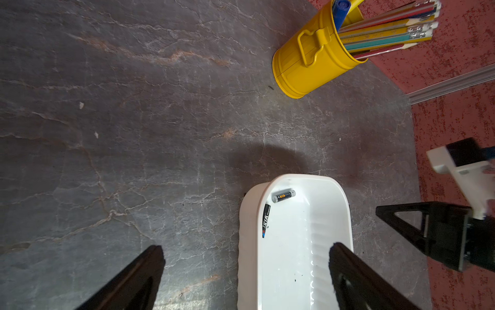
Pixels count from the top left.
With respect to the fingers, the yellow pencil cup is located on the right.
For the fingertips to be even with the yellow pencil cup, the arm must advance 203 mm.
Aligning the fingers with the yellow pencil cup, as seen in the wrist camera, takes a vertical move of 89 mm up.
